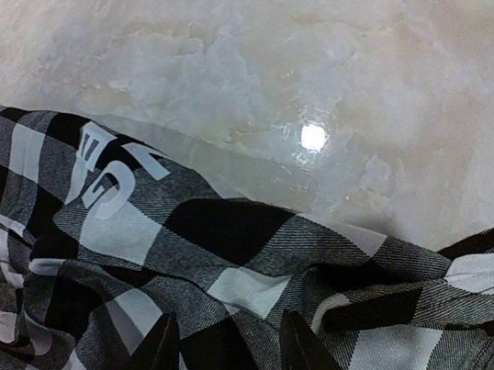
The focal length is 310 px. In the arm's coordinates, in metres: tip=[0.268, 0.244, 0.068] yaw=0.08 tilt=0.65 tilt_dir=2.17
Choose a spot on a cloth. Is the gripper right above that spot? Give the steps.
Cloth: at (73, 235)
Spot straight below the gripper: (263, 291)
Error right in the image ≈ -0.085 m
Error up in the image ≈ 0.026 m
Image right, in the arm's axes = (cos(yaw), sin(yaw)) = (cos(0.08), sin(0.08)) = (0.997, 0.080)
Image up, in the arm's axes = (-sin(yaw), cos(yaw)) = (-0.080, 0.997)
Move = error right × image right + error up × image up = -0.085 × (0.997, 0.080) + 0.026 × (-0.080, 0.997) = (-0.087, 0.019) m
New position = tip + move = (0.268, 0.244) + (-0.087, 0.019) = (0.181, 0.263) m
Length of the move = √((-0.087)² + 0.019²) = 0.089 m
Lined up (within 0.02 m)? 0.089 ≥ 0.02, so no
